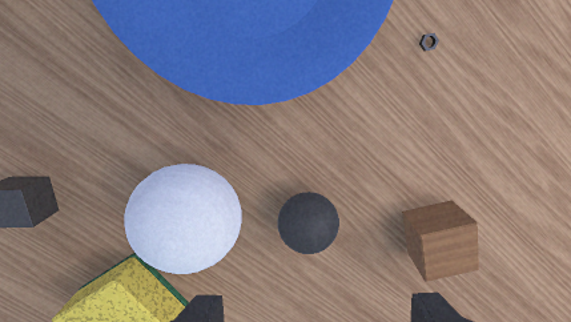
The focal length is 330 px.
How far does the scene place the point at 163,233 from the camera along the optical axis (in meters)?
0.177

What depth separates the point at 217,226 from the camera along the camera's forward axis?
18.6 centimetres

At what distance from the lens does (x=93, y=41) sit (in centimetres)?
21.5

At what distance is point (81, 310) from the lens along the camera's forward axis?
228 mm

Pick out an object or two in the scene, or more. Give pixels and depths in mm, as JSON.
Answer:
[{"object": "sponge", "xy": [120, 302], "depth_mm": 225}, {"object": "nut", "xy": [434, 41], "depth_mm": 206}, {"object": "ball", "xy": [308, 222], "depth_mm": 203}, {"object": "cube", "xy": [441, 240], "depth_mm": 207}]

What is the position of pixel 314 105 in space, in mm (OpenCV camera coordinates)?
(21, -36, 223)

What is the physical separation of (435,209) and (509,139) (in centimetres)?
7.2

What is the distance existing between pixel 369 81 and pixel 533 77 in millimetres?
112

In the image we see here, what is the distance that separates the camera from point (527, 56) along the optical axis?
0.690 ft

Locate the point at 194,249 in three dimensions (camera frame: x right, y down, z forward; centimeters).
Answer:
(-4.9, 4.9, 18.1)

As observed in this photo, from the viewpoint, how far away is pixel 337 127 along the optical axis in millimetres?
227

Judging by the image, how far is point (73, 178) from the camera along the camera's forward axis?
24.1cm

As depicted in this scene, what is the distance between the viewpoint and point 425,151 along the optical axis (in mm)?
230
